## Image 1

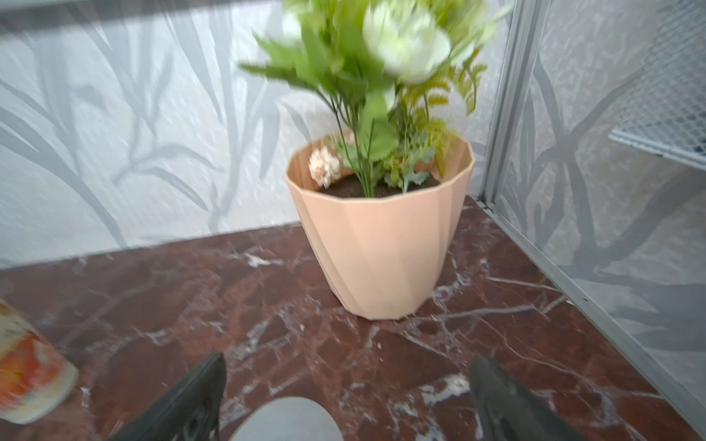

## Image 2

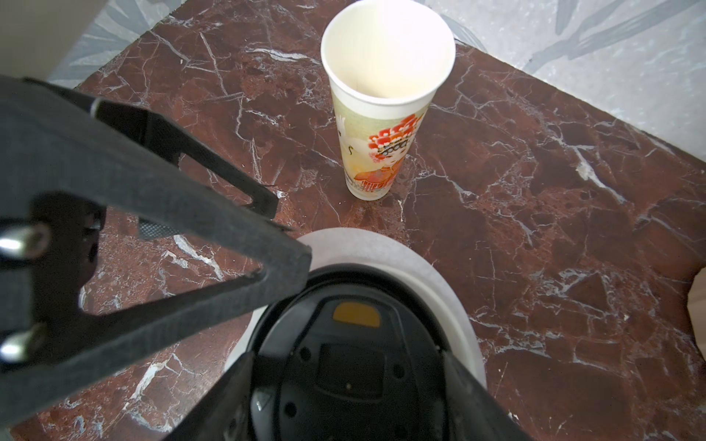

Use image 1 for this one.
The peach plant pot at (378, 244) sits 226 millimetres from the camera.
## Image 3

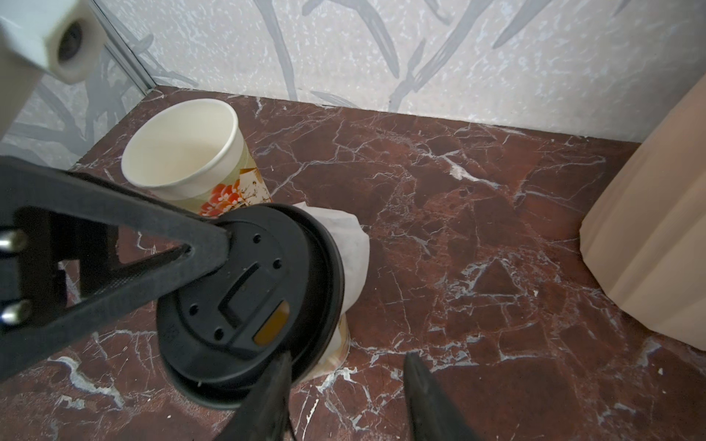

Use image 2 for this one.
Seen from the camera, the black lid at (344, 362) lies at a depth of 88 millimetres.
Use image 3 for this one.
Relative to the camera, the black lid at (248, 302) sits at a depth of 104 millimetres.
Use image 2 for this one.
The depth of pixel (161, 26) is 423 millimetres.
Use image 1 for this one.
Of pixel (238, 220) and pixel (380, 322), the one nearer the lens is pixel (380, 322).
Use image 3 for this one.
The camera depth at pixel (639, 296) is 217 millimetres.
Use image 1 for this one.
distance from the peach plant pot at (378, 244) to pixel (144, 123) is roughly 475 millimetres
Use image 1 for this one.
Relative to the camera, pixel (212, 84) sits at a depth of 420 millimetres.
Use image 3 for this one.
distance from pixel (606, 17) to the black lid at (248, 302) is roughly 457 millimetres
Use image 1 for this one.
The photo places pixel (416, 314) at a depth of 324 millimetres.
